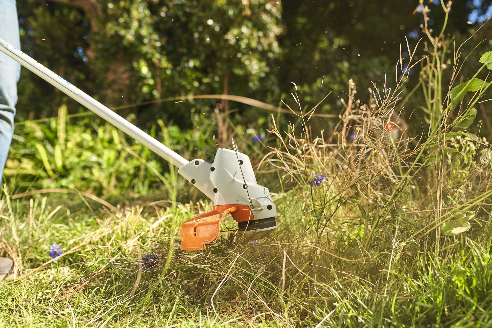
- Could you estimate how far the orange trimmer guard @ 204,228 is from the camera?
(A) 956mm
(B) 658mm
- A
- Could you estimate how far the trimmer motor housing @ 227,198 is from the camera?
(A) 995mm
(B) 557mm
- A
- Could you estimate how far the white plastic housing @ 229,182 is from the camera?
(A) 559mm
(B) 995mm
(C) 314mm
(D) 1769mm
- B
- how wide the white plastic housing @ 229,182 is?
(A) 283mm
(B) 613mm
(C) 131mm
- C
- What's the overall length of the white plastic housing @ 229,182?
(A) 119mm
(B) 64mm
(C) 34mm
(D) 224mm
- D
